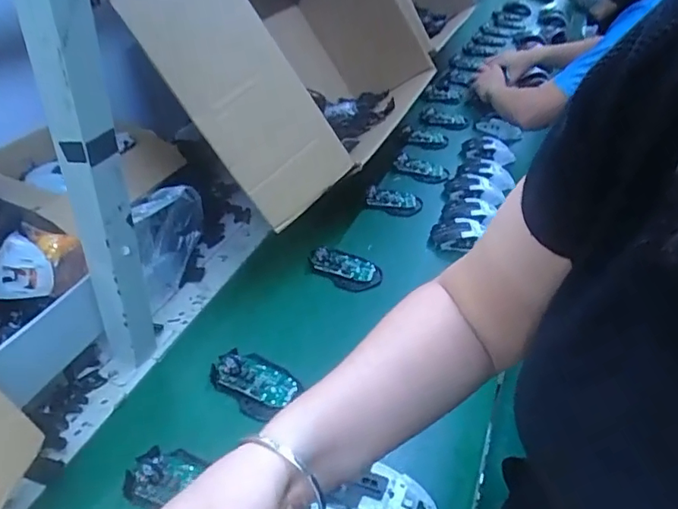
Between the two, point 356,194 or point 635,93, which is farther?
point 356,194

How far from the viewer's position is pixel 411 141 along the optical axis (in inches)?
45.52

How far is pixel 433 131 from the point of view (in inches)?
47.46

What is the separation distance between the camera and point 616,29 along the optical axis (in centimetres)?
97.7

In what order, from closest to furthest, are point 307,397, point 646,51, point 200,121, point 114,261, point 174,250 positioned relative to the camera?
point 646,51 < point 307,397 < point 114,261 < point 200,121 < point 174,250

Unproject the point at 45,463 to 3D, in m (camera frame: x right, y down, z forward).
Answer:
(-0.299, 0.213, 0.539)

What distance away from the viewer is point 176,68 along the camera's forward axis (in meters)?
0.778

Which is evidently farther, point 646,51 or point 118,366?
point 118,366

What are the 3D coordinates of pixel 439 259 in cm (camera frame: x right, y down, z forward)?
(16.7, 0.8, 87.8)

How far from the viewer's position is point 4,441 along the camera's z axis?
17.28 inches

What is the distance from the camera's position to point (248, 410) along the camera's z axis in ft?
1.997

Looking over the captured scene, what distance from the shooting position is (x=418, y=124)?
48.20 inches

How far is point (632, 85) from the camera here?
237 mm

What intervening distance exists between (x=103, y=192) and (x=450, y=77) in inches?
46.71

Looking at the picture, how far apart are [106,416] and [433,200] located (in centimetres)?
64.3

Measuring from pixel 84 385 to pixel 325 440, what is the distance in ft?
1.417

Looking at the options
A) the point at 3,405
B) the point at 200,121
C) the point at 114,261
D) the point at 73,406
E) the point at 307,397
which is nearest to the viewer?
the point at 307,397

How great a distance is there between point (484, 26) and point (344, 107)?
1120 mm

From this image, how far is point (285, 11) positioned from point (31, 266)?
2.889 ft

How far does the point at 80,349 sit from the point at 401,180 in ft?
2.080

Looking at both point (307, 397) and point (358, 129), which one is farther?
point (358, 129)

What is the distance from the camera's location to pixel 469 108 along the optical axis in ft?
4.320

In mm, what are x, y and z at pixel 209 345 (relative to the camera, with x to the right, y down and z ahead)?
(-172, 121, 705)
